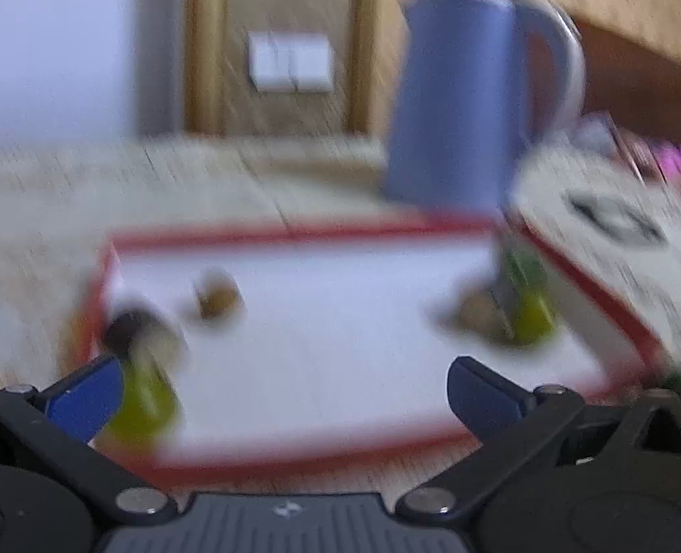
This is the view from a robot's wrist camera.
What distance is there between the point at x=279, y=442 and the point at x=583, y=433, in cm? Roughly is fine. I get 16 centimeters.
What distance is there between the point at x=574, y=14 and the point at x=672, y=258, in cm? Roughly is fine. I get 122 centimeters.
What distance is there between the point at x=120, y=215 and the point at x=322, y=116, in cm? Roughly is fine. I get 66 centimeters.
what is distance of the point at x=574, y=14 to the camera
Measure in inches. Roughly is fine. Estimated at 51 inches.
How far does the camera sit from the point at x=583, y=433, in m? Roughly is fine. I'd say 0.08 meters.
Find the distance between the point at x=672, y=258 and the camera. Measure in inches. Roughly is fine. The point at x=672, y=258 sits about 18 inches away.
